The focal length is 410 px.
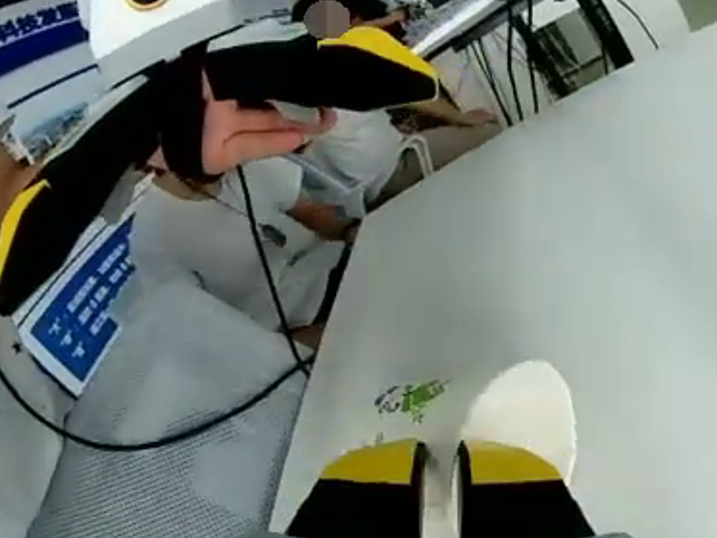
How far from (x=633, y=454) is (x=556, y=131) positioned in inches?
12.90

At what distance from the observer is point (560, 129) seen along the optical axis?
0.349m

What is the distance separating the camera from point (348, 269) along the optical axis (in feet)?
1.503

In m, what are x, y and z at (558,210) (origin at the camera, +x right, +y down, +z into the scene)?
(0.144, -0.043, 0.266)

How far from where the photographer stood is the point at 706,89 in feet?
0.721

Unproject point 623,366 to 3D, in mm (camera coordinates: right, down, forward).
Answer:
(117, 46, 150)

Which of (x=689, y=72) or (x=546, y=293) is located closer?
(x=546, y=293)

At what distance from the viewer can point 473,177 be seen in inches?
15.92

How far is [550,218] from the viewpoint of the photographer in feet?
0.873

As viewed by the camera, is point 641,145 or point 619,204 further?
point 641,145

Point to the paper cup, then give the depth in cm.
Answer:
(516, 415), 12.2 cm

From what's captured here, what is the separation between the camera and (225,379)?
0.319 m

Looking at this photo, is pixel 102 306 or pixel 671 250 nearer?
pixel 671 250

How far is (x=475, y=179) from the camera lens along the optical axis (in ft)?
1.307

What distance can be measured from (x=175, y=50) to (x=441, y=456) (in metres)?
0.203

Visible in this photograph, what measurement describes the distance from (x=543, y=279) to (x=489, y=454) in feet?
0.517

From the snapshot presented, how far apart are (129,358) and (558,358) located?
312mm

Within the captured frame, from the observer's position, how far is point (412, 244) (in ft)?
1.275
